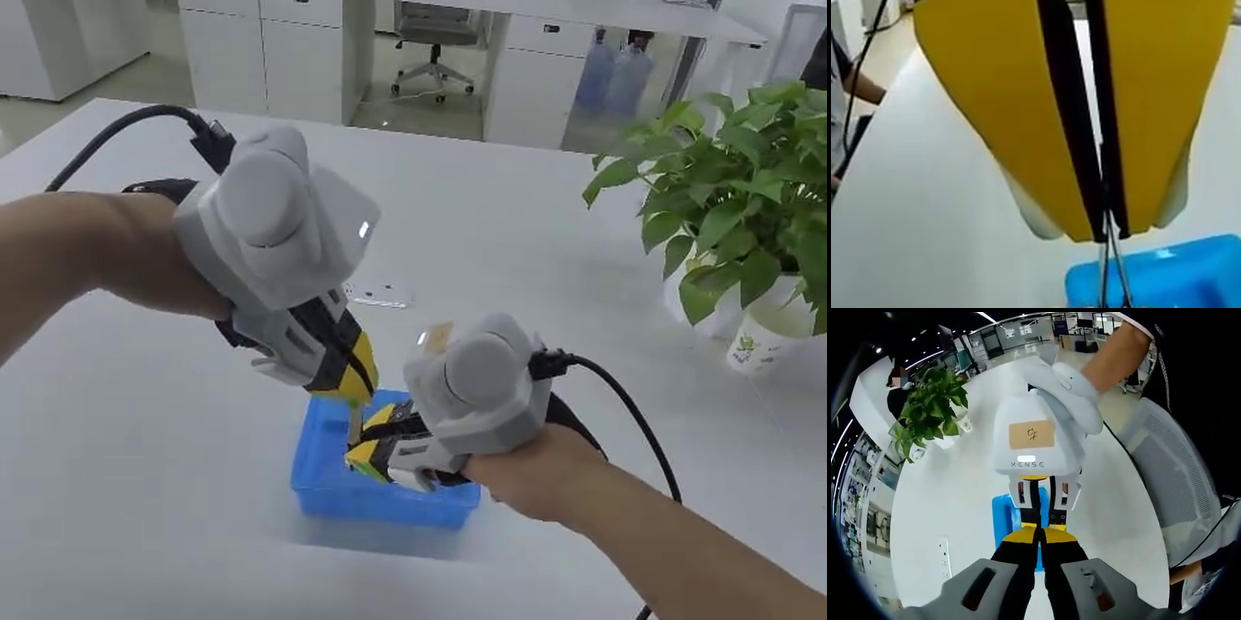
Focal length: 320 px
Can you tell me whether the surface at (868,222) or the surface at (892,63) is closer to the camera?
The surface at (868,222)
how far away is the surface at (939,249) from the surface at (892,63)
117.6 inches
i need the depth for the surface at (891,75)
100.6 inches
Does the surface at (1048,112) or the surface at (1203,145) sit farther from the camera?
The surface at (1203,145)
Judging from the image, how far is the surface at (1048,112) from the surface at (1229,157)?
13.6 inches
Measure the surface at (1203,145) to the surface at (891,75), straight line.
108.1 inches
